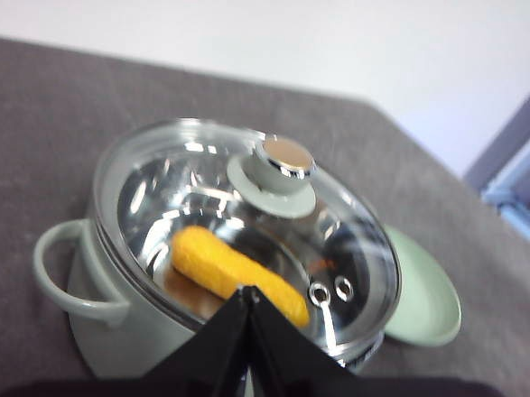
The corn is positioned to the gripper's left.
The range from the camera to the corn is 33.9 cm.
